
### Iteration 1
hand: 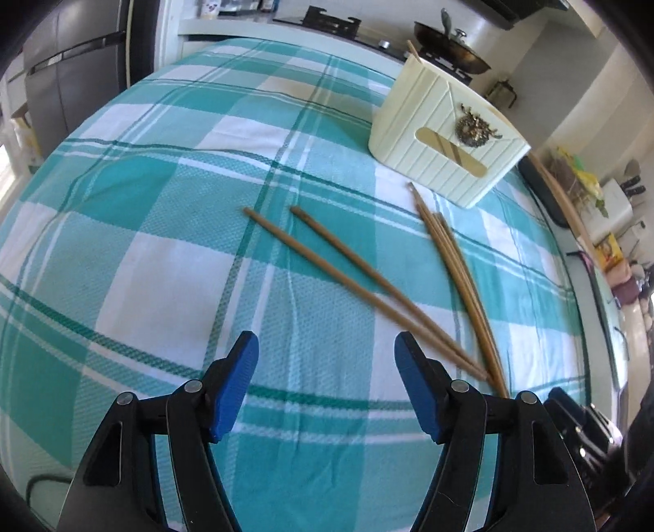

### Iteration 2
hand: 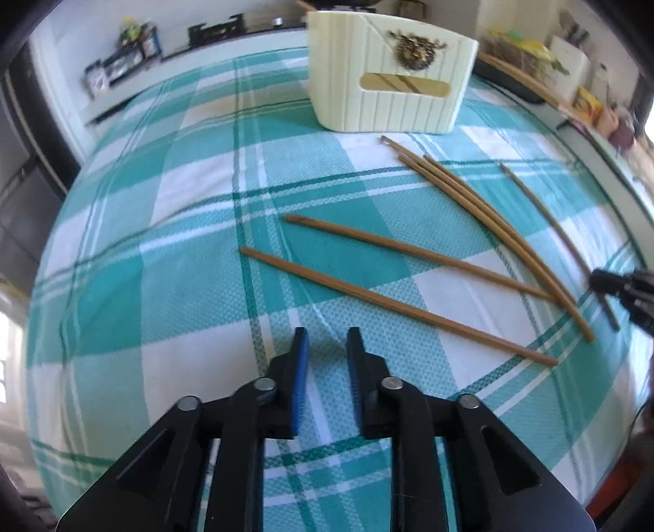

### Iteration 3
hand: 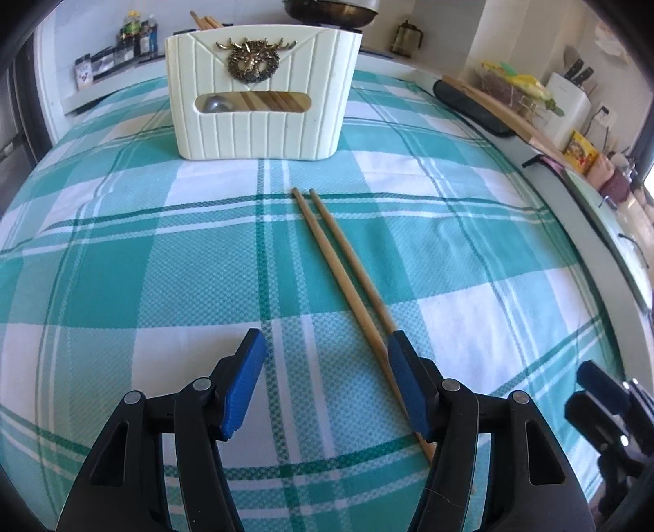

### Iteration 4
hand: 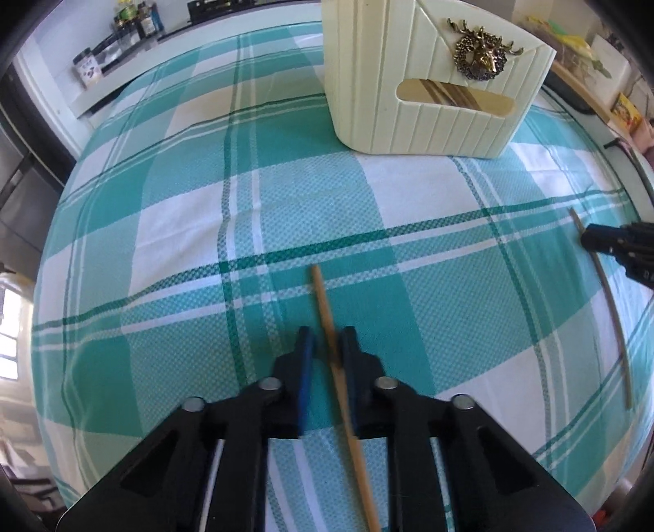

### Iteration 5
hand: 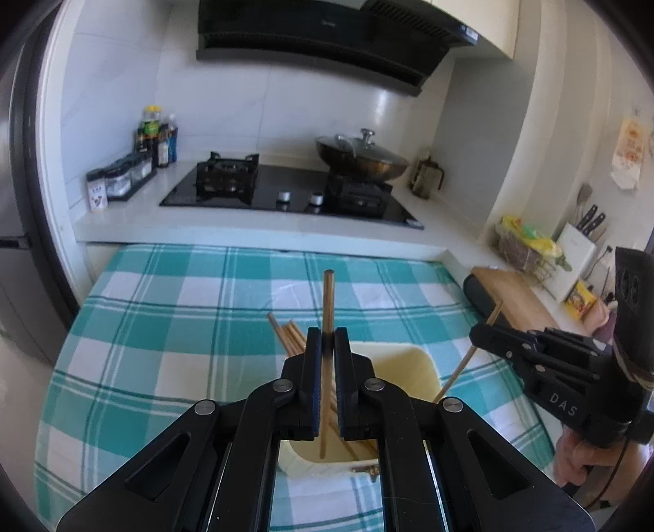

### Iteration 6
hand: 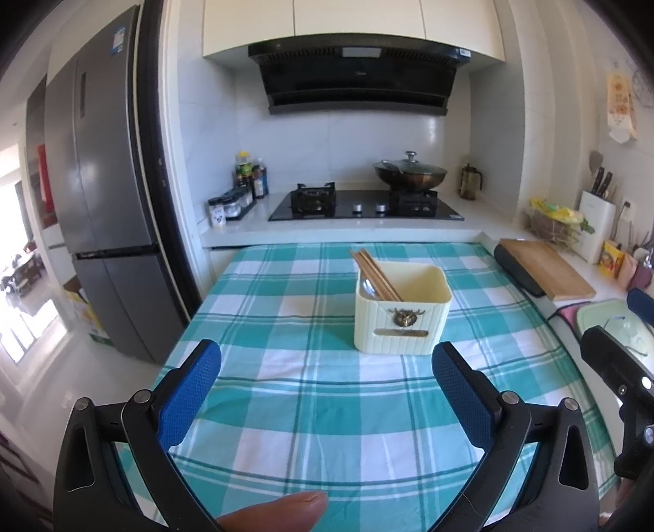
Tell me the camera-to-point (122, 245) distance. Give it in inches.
32.2in
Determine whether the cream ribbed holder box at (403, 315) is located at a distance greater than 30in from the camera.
nope
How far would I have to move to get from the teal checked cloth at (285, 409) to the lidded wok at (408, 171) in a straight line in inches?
34.2in
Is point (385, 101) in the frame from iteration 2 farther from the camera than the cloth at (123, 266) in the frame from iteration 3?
yep
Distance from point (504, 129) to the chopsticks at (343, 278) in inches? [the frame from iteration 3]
16.6in
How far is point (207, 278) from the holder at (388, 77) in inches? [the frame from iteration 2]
8.9in
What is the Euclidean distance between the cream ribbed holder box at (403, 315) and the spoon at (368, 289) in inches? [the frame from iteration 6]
3.9in
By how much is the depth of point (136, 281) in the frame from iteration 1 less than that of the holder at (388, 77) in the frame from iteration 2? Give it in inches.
2.0in
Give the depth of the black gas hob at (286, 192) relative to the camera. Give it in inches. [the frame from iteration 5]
25.0in
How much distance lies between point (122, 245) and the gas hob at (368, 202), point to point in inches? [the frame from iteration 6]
43.2in
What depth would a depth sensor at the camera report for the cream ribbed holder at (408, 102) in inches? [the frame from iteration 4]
5.0in
